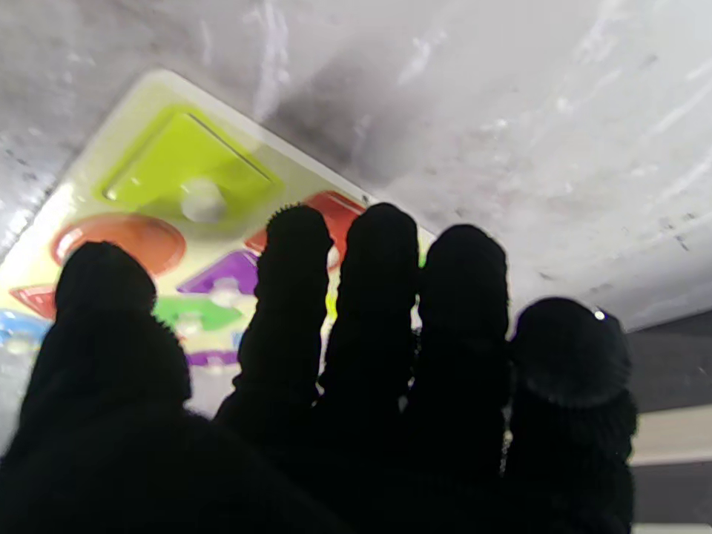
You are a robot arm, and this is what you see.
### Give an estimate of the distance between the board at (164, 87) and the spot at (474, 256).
8.7 cm

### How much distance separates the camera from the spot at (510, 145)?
Roughly 14.3 cm.

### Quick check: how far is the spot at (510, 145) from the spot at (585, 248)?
roughly 12.0 cm

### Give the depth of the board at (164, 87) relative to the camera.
9.7 cm.

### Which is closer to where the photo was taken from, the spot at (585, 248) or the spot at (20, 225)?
Should be the spot at (20, 225).

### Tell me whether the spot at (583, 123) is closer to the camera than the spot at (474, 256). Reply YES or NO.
NO

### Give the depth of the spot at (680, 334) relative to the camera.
38.2 cm, roughly.

